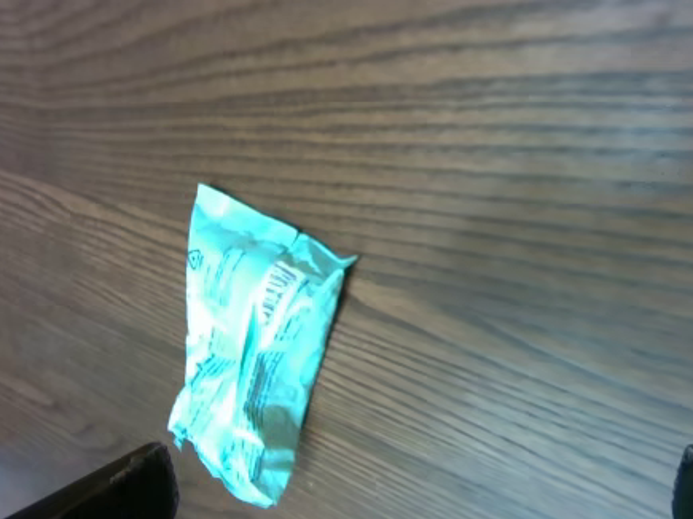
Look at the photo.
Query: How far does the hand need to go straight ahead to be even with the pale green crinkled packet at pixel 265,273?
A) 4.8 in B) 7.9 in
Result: A
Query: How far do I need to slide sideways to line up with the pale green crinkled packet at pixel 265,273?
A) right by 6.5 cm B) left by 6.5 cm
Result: B
